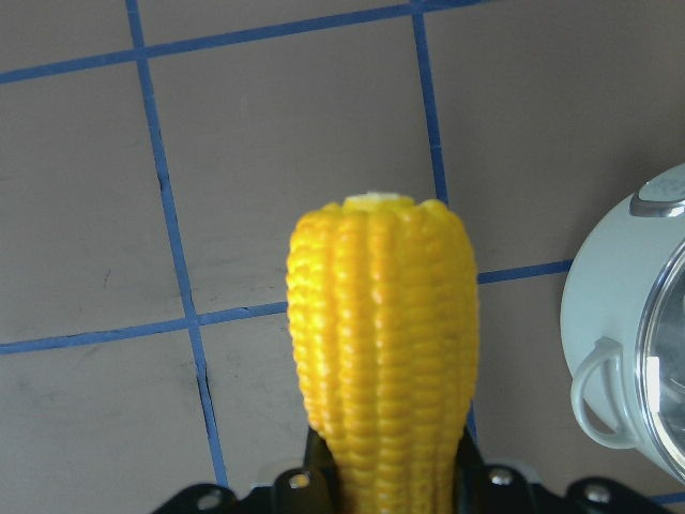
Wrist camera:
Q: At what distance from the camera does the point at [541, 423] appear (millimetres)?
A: 459mm
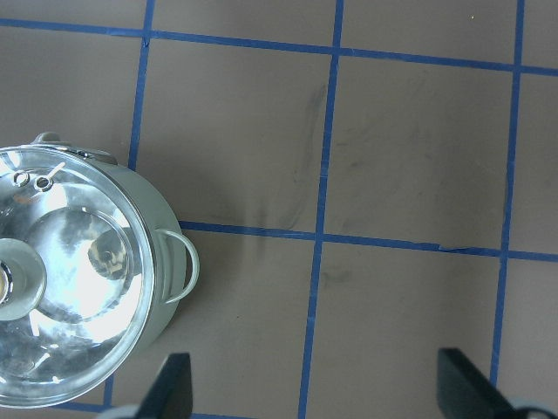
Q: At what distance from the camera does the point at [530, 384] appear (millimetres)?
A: 506mm
